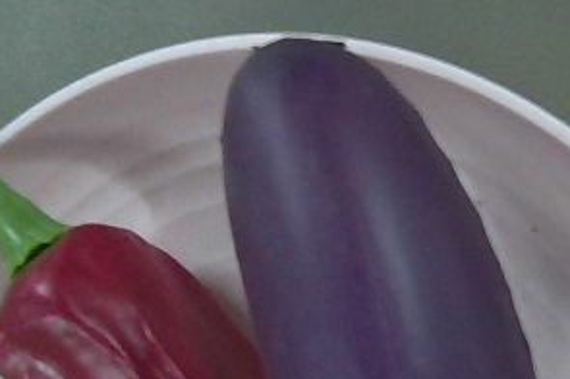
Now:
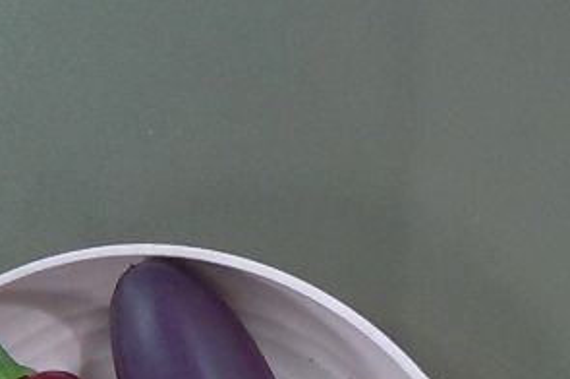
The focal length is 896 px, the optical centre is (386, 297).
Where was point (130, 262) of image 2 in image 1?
[231, 59]
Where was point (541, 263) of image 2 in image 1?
out of view
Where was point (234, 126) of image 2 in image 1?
out of view
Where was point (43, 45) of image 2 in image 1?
out of view
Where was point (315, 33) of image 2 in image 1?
out of view
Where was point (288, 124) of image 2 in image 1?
out of view
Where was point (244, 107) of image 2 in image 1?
out of view
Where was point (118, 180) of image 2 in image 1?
out of view
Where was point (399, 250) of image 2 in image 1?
out of view
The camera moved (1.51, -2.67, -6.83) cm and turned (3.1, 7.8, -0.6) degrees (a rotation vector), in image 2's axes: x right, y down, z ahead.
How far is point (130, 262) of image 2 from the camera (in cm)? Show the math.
Same point in image 1: (231, 59)
Lens distortion: small
Without the rotation = (231, 59) rotated by (-3.1, -7.8, 0.6) degrees = (107, 101)
Shift in y = 101 - 262 = -161 px
Pixels from centre = 101 - 297 = -196 px
Depth = (focal length × move down - pixels from centre × move ahead) / shift = (896 × (-2.67) - (-196) × (-6.83)) / (-161) = (-2392.32 - 1338.68) / (-161) = -3731 / (-161) = 23.2 cm
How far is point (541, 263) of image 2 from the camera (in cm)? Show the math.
Same point in image 1: out of view, so can't triangulate
Depth ≈ 25.1 cm
